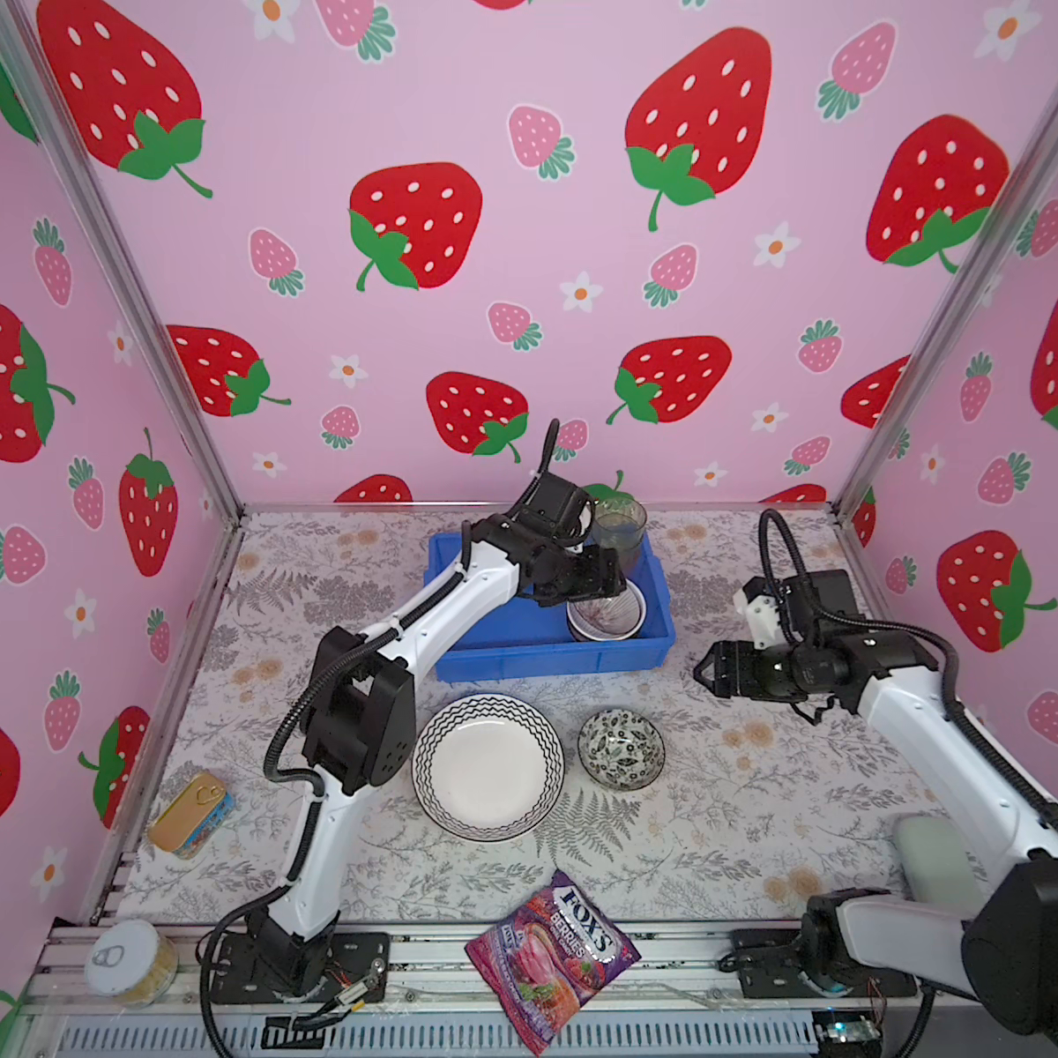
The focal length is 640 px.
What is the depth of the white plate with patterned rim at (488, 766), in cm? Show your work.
Actual size: about 20.1 cm
Edge pixels: (488, 692), (488, 841)
Size in pixels = 841 - 692 = 149 px
Depth = focal length * actual size / size in pixels = 640 * 20.1 / 149 = 86.3 cm
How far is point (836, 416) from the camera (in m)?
1.124
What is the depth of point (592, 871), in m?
0.830
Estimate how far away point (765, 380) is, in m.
1.079
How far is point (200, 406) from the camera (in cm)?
109.6
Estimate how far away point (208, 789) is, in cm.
84.6
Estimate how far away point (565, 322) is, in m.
0.995
